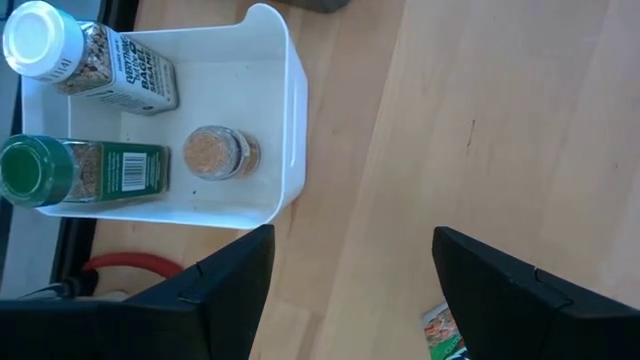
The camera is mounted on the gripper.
Question: If the robot kept only the right half of the image, would the green-capped spice bottle at <56, 170> still be visible?
Answer: No

Question: Which way does the green-capped spice bottle at <56, 170> travel if it's shoved inward, toward the photo's middle, left or right?
Answer: Right

Question: Which of the green-capped spice bottle at <56, 170> or the white-capped spice bottle at <70, 53> sits with a smaller gap to the image's upper border?
Answer: The white-capped spice bottle

Question: If this photo were mirrored left to right, would the white-capped spice bottle at <70, 53> end up on the right half?
Answer: Yes

Question: Suppose two copies of the white-capped spice bottle at <70, 53> slid sideways at the same speed in opposite directions. Which way, right or left, is the one that exits the photo last going?
Answer: Right

